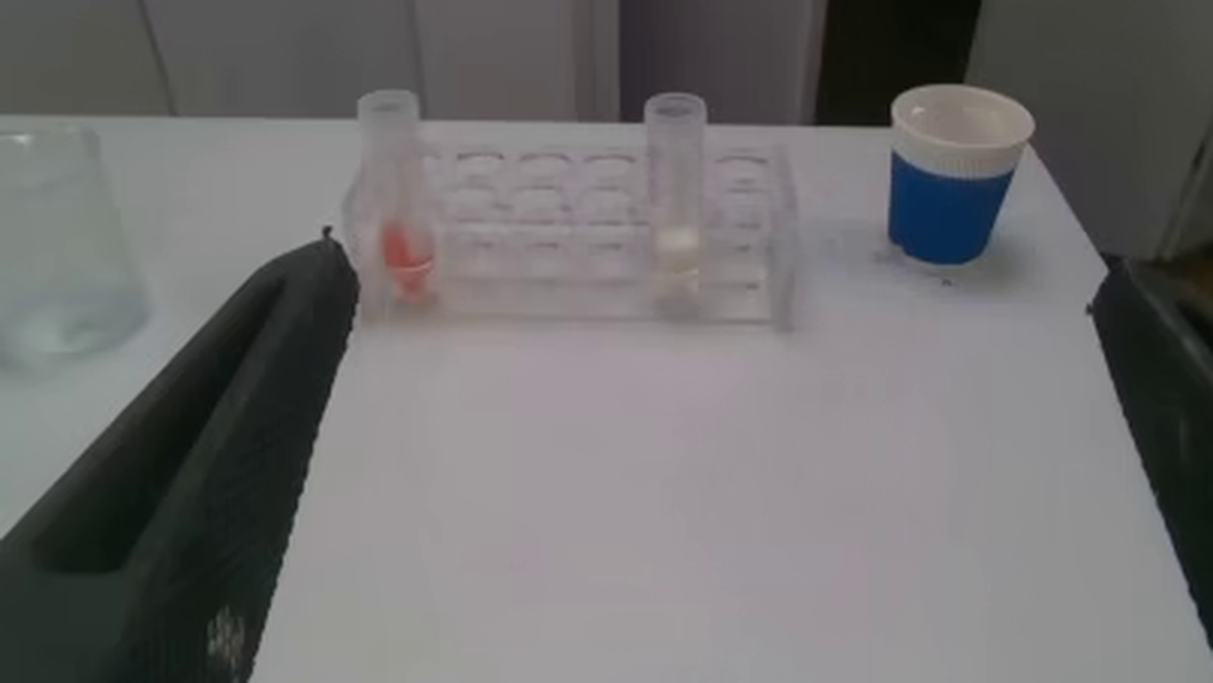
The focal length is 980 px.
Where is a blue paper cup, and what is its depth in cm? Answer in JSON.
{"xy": [961, 124], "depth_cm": 55.8}
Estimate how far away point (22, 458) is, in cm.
45.7
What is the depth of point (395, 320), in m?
0.539
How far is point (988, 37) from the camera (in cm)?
156.8
